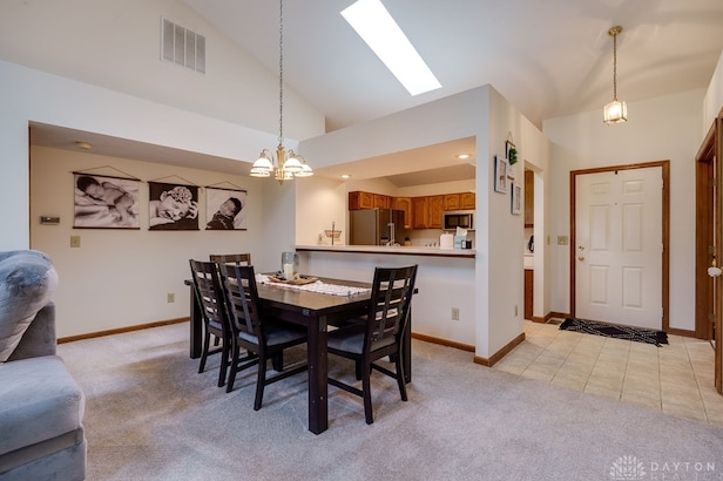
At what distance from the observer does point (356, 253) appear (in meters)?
4.44

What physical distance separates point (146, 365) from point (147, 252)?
1.74 meters

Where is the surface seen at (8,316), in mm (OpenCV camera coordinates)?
(-1549, 332, 1532)

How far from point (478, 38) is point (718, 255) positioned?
283 cm

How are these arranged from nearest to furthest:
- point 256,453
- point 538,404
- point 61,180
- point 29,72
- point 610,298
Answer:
point 256,453, point 538,404, point 29,72, point 61,180, point 610,298

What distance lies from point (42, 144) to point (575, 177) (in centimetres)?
616

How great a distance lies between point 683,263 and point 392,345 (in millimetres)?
3848

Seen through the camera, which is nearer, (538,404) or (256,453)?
(256,453)

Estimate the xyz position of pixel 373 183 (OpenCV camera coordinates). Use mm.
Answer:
(242, -1101, 6619)

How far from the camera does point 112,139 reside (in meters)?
3.25

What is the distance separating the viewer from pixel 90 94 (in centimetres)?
304

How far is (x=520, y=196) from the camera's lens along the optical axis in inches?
144

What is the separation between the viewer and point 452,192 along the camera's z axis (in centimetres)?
653

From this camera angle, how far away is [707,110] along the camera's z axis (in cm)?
308

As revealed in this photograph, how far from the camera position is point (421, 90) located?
4.53m

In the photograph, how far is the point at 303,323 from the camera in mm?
2109

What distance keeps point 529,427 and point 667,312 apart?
10.7 feet

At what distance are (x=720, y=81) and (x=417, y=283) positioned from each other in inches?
116

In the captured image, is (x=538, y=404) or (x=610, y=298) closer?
(x=538, y=404)

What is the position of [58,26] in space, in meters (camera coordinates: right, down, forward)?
(-2.68, -1.89, 3.05)

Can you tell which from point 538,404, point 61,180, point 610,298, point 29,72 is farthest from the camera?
point 610,298

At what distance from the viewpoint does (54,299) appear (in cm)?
370
